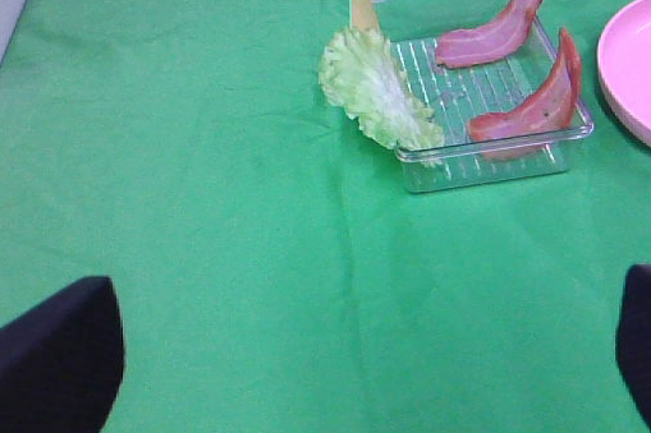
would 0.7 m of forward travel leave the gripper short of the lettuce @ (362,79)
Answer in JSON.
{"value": false}
